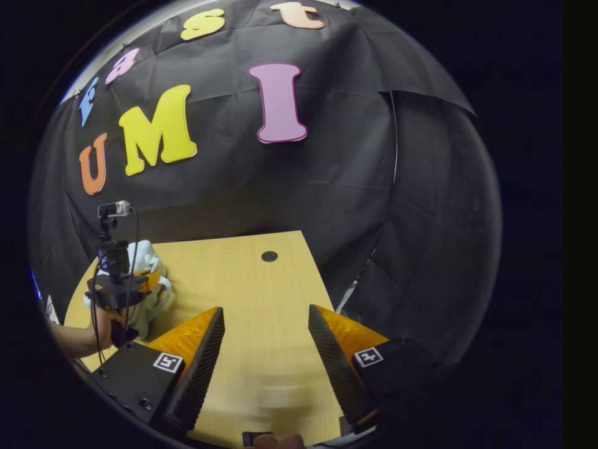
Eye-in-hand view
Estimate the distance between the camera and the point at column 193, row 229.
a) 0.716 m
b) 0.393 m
a) 0.716 m
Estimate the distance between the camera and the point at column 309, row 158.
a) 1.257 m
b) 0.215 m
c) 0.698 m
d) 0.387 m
c) 0.698 m
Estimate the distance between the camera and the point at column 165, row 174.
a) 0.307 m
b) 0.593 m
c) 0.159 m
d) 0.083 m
b) 0.593 m
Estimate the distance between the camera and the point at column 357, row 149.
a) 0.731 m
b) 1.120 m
a) 0.731 m
